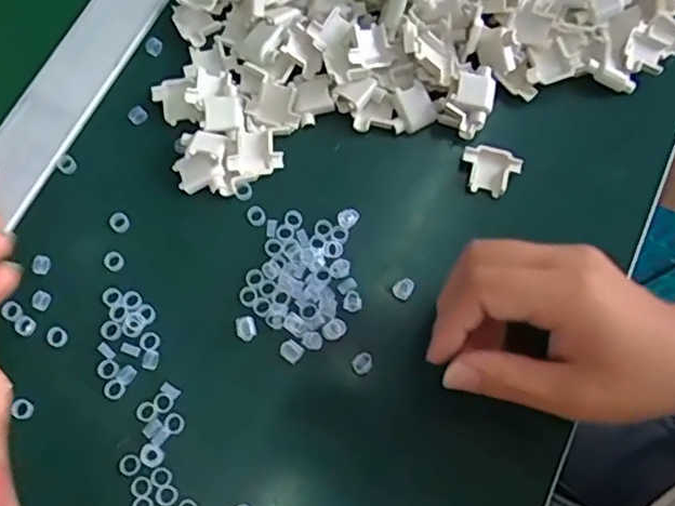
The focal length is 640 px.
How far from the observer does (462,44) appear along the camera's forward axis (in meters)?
0.366

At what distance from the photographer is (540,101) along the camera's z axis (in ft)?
1.199

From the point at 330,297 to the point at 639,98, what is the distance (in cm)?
21.2

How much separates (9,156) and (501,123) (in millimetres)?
268

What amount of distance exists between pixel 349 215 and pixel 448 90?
9.0cm

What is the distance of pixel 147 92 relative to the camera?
353mm

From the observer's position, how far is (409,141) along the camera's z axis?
1.183ft

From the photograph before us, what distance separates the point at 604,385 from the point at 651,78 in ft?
0.657

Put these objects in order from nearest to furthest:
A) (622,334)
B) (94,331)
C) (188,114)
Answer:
(622,334) → (94,331) → (188,114)

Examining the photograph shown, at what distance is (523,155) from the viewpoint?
1.160ft

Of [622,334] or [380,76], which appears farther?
[380,76]

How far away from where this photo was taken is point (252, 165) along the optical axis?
34.2cm

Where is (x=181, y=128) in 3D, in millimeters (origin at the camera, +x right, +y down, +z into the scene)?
(-87, -70, 349)

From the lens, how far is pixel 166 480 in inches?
11.55

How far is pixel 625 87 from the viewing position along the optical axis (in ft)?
1.216

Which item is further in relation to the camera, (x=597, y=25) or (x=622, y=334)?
(x=597, y=25)

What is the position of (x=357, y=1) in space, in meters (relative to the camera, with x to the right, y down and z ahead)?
(0.011, -0.145, 0.369)

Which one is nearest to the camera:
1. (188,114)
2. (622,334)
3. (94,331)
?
(622,334)

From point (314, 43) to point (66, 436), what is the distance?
24.3 centimetres

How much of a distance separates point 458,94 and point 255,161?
0.114 metres

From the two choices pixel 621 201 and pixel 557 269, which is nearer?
pixel 557 269

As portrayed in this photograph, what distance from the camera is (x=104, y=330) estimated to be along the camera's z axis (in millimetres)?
313

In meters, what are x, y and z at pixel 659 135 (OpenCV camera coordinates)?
(0.179, -0.066, 0.369)
